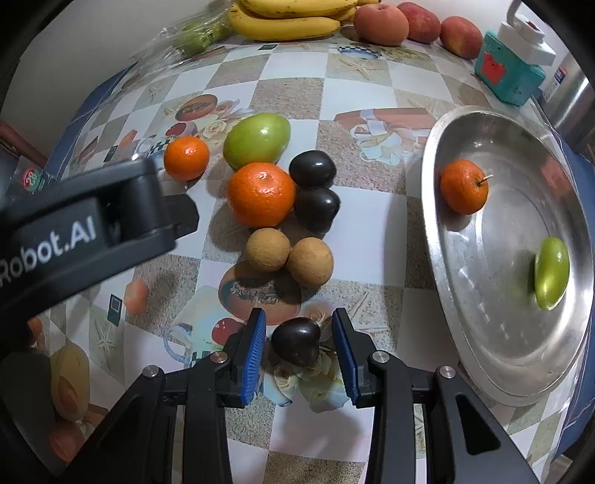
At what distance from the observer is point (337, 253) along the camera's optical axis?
137mm

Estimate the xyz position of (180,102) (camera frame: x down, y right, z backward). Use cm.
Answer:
(-17.7, -13.4, -19.5)

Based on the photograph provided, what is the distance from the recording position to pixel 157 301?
5.70 inches

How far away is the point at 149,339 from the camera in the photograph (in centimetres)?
13.9

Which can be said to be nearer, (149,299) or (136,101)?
(149,299)

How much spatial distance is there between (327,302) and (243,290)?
0.172 ft

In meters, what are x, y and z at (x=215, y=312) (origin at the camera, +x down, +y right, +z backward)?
(0.037, -0.052, -0.138)

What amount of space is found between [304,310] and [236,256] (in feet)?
0.18

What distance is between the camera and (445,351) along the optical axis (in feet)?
0.37

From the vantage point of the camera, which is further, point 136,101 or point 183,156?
point 136,101

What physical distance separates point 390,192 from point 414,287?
0.213 feet

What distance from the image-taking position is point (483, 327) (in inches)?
4.37

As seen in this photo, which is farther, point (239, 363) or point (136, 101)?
point (136, 101)

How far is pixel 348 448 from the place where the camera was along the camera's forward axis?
0.350 ft

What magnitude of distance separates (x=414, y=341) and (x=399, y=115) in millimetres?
176

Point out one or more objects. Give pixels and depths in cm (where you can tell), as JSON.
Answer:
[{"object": "small green fruit", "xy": [551, 273]}, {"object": "steel plate", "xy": [483, 335], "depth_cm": 10.9}, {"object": "small orange", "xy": [187, 157], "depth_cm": 13.9}, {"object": "dark plum", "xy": [296, 344], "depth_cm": 11.0}]

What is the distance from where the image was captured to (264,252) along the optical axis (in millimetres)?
121

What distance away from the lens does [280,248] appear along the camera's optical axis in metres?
0.12
